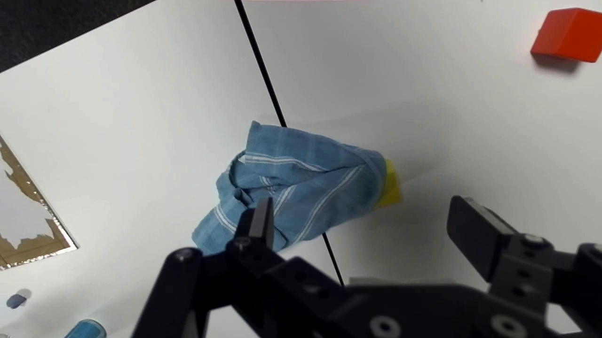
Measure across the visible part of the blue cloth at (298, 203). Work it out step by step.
True span ≈ 21.4 cm
Edge pixels: (216, 183), (352, 217)
Span in the image = √((352 − 216)² + (217 − 183)²) = 140 px
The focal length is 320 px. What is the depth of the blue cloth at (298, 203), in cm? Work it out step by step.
Distance = focal length × true span / span in the image = 320 × 21.4 / 140 = 48.9 cm
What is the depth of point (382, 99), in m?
0.461
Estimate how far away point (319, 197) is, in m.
0.462
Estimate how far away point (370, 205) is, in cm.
46.8
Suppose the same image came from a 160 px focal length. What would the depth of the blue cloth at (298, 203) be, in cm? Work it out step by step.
Distance = focal length × true span / span in the image = 160 × 21.4 / 140 = 24.5 cm
